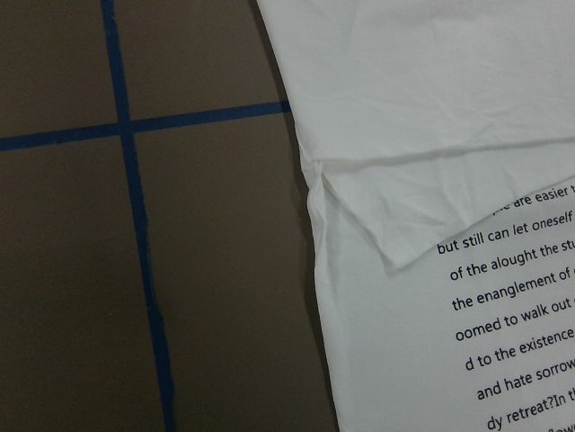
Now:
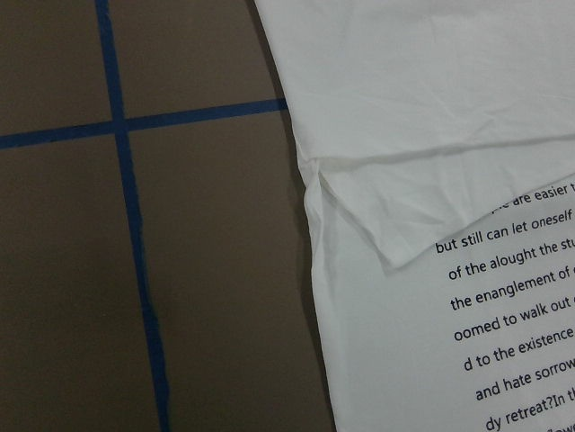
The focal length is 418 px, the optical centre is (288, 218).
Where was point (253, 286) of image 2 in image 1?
[257, 286]
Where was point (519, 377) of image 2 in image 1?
[520, 377]
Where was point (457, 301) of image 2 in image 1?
[459, 301]
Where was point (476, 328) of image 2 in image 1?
[477, 329]
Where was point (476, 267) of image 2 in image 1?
[477, 268]
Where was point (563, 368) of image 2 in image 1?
[564, 368]
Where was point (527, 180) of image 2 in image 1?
[528, 182]
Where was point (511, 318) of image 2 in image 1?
[512, 318]
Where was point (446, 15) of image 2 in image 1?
[448, 19]
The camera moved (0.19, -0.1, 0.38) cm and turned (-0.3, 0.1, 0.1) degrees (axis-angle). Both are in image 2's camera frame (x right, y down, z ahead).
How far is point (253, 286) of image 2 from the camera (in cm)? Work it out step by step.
Match in image 1: (257, 286)
Lens distortion: small
With the camera's turn undone = (257, 286) rotated by (0.3, -0.1, -0.1) degrees = (256, 284)
Disparity in x = 256 - 253 = 3 px, too small to triangulate
Estimated depth ~ 30.7 cm
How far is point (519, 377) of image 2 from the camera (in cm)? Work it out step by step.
Match in image 1: (520, 377)
Lens distortion: small
With the camera's turn undone = (520, 377) rotated by (0.3, -0.1, -0.1) degrees = (519, 374)
Disparity in y = 374 - 377 = -3 px, too small to triangulate
Estimated depth ~ 32.4 cm
